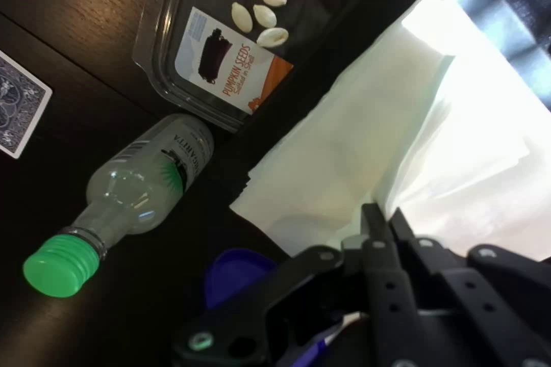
- From this photo, how wide is the green-capped bottle? Round it. Spell it out.
- Four centimetres.
- Please compare the paper towel and the dark tray labelled pumpkin seeds and say which is nearer to the camera.
- The paper towel.
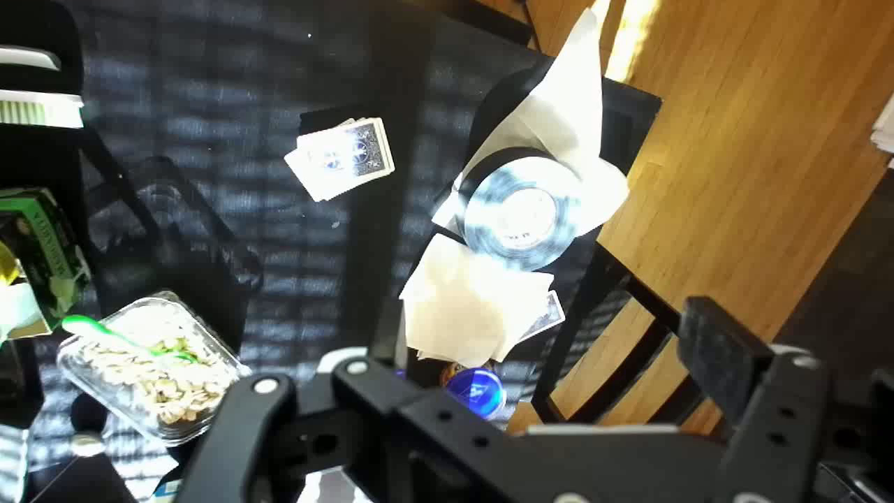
- From this photo, how wide is the card deck? Round it. Spell it out.
- Seven centimetres.
- Please compare the card deck and the blue-lidded jar and say which is nearer to the camera.
- The card deck.
